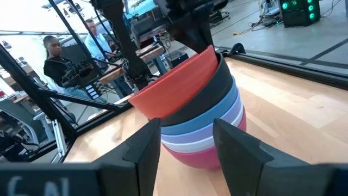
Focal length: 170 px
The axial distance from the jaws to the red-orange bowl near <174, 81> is ten centimetres.
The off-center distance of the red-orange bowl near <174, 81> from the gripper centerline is one centimetre to the left.
